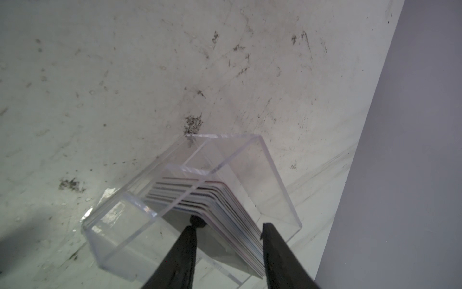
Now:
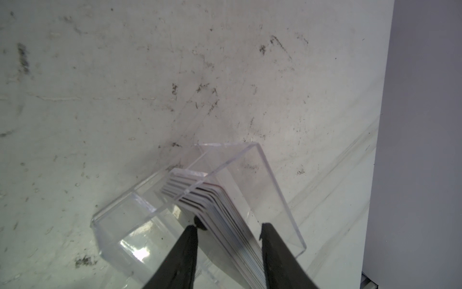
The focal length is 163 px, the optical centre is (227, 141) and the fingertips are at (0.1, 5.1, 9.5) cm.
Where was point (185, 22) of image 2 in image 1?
out of view
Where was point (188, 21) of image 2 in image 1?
out of view
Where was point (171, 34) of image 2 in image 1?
out of view
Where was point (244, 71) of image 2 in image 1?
[275, 52]
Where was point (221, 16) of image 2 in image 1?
out of view
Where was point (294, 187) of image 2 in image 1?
[285, 179]
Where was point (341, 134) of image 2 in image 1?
[330, 145]
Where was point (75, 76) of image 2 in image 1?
out of view
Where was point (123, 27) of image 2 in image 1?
out of view
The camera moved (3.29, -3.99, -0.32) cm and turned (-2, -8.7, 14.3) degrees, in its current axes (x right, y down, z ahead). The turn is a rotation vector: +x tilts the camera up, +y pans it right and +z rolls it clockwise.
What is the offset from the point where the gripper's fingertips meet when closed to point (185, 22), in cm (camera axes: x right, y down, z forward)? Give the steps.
In image 1: out of view, so can't triangulate
Depth ≈ 12.9 cm
Right of the camera ≈ -3.3 cm
Down from the camera ≈ -8.8 cm
From the fingertips = (right, down, depth) - fingertips = (-3.3, -8.8, 12.9) - (0.1, 5.1, 9.5) = (-3.4, -13.9, 3.4) cm
Would closing now pinch that exact spot? no
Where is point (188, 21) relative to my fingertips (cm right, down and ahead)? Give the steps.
In image 1: out of view, so can't triangulate
Depth ≈ 12.9 cm
Right of the camera ≈ -3.1 cm
Down from the camera ≈ -8.9 cm
From the fingertips = (right, down, depth) - fingertips = (-3.1, -8.9, 12.9) - (0.1, 5.1, 9.5) = (-3.2, -14.0, 3.4) cm
Would closing now pinch that exact spot? no
